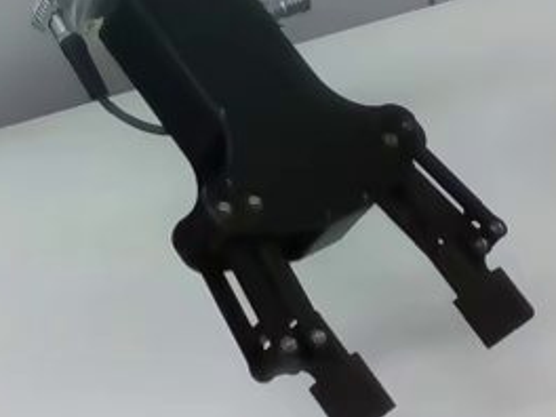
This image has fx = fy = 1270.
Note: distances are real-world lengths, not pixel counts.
Give me the direct distance from the point at (x=451, y=319) to the point at (x=43, y=371). ~17.4 cm
How far back from the lens is the point at (x=95, y=281)? ~59.4 cm
Tell me the distance between the point at (x=293, y=243) and the point at (x=228, y=148). ~3.7 cm
How far back from the lens is the point at (x=43, y=371)? ~54.7 cm
